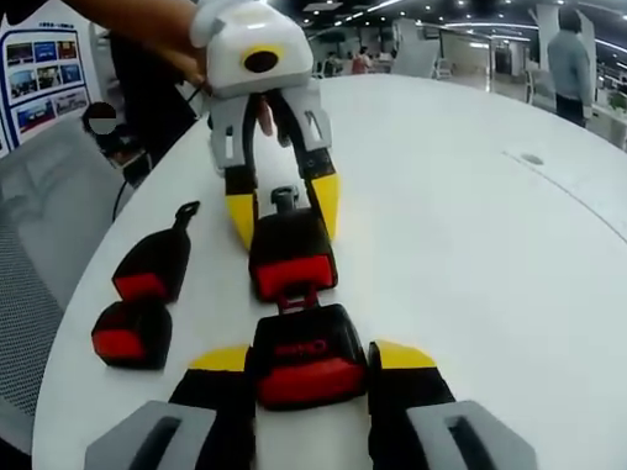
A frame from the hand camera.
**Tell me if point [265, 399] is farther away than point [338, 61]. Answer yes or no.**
no

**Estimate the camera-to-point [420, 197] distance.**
Point [420, 197] sits 23.6 cm from the camera.

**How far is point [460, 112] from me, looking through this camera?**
From the lens, point [460, 112] is about 51.1 cm away.

